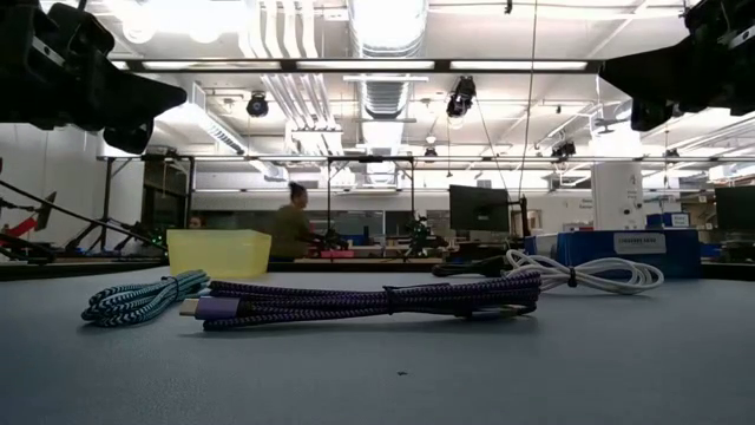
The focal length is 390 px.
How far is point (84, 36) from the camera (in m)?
0.37
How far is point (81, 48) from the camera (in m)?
0.38
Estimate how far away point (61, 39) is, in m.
0.36
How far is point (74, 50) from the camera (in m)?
0.37
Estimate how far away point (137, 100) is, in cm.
36.4
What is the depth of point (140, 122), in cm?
38.7
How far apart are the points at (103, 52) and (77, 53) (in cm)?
3.2
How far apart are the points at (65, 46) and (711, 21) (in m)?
0.61
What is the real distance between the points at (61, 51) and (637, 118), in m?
0.61
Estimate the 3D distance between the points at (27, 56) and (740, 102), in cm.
60.2
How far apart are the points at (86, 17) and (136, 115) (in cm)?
9.8
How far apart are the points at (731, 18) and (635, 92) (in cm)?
9.3
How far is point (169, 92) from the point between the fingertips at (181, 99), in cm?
1.2
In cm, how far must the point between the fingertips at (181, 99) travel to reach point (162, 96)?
1.6
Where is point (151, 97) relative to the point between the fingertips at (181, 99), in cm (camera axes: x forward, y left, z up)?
-1.3, 2.2, -0.2
